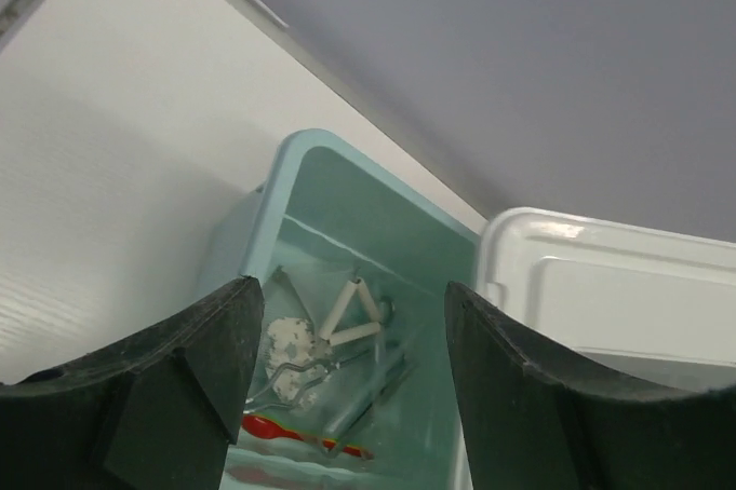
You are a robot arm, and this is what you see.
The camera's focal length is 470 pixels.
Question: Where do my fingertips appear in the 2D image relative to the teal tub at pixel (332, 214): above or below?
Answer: Below.

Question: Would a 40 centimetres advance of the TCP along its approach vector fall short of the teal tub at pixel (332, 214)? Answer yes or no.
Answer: No.

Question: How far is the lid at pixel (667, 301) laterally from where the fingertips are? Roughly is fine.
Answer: Right: 22 centimetres.

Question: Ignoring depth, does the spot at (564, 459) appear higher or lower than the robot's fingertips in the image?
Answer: Lower.

